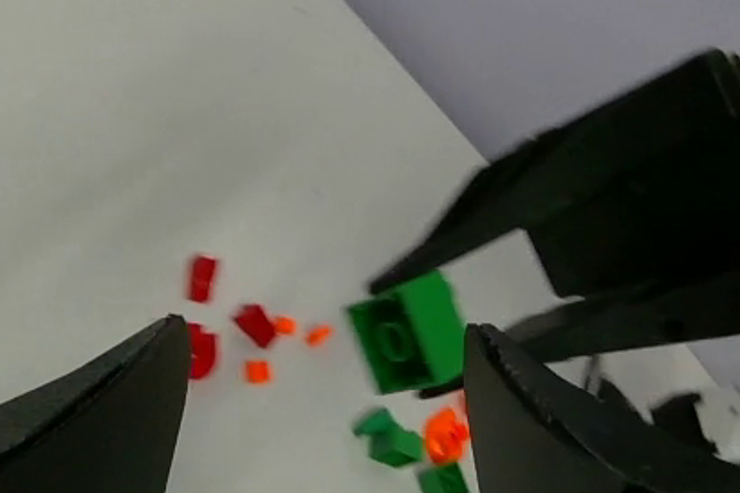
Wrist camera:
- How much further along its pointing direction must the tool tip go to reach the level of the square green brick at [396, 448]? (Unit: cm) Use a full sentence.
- The along-axis distance from the fingertips to the square green brick at [396, 448] works out to 14.9cm.
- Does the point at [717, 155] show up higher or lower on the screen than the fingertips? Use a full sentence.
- In the picture, the point at [717, 155] appears higher than the fingertips.
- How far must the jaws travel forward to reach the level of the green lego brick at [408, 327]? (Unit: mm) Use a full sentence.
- In the pointing direction, the distance still to close between the jaws and the green lego brick at [408, 327] is 40mm.
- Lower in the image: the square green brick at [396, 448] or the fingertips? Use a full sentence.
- The square green brick at [396, 448] is lower in the image.
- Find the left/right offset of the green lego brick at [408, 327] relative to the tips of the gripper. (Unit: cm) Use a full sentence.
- Centering the tool tip on the green lego brick at [408, 327] calls for a sideways translation of 2.3cm to the right.
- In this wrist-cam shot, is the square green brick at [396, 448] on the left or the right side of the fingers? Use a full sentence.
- Relative to the gripper, the square green brick at [396, 448] is on the right.
